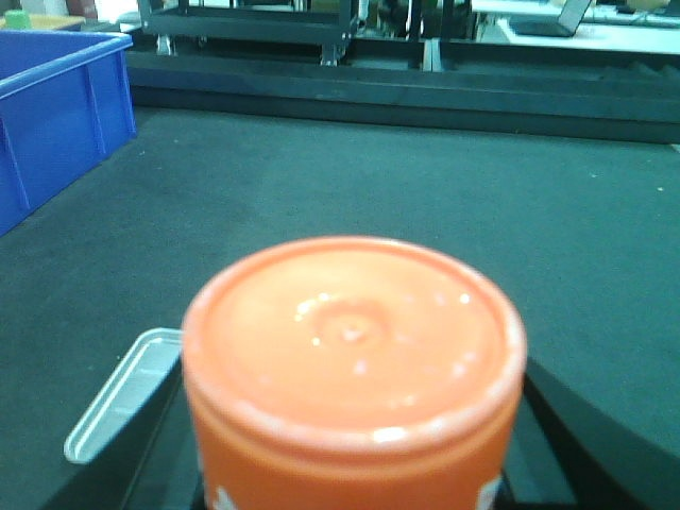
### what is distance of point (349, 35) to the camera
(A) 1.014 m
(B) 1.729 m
B

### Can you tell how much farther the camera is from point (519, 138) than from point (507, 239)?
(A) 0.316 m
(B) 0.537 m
A

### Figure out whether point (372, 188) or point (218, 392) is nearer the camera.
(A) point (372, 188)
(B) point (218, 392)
B

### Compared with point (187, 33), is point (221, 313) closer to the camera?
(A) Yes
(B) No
A

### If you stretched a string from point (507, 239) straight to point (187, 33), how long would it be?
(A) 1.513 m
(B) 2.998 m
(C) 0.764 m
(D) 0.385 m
A

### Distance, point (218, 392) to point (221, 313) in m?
0.016 m

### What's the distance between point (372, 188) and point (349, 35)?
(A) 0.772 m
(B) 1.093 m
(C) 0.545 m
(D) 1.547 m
B

